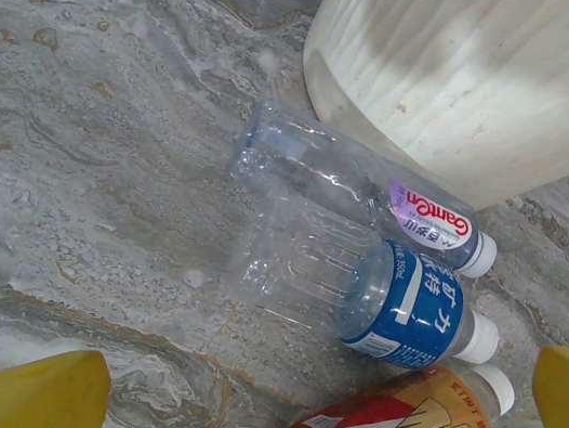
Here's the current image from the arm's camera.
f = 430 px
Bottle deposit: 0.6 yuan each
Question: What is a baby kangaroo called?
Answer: A joey

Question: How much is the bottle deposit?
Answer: 0.6 yuan each

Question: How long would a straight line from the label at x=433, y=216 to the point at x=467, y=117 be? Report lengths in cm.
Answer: 6.0 cm

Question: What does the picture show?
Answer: Three plastic bottles with white caps lie on a grey marbled surface beside a cream-white ribbed container, with yellow gripper tips at the lower edges.

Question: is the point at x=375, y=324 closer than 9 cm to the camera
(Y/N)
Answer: N

